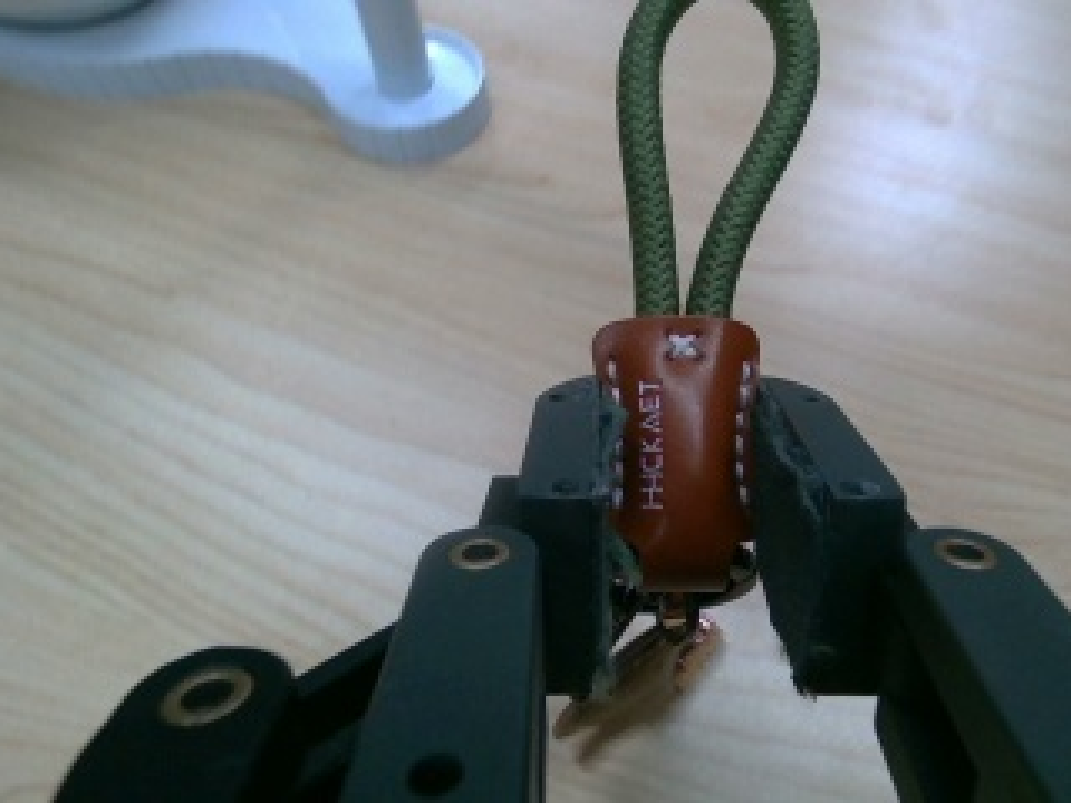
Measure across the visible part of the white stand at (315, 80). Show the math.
Actual span ≈ 17.7 cm
Endpoints: (15, 80), (483, 80)
Span in pixels = 483 - 15 = 468 px
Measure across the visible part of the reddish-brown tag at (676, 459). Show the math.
Actual span ≈ 3.6 cm
Endpoints: (676, 316), (676, 590)
Span in pixels = 590 - 316 = 274 px
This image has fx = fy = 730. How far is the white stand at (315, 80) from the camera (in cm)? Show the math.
Depth = focal length · actual span / span in pixels = 730 · 17.7 / 468 = 27.6 cm
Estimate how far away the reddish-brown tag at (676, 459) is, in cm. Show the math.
Depth = focal length · actual span / span in pixels = 730 · 3.6 / 274 = 9.6 cm
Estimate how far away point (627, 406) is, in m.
0.096
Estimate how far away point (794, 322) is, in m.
0.235
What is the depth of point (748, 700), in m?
0.177
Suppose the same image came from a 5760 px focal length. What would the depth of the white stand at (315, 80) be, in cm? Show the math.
Depth = focal length · actual span / span in pixels = 5760 · 17.7 / 468 = 217.8 cm
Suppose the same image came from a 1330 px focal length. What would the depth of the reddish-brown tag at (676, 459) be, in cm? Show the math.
Depth = focal length · actual span / span in pixels = 1330 · 3.6 / 274 = 17.5 cm
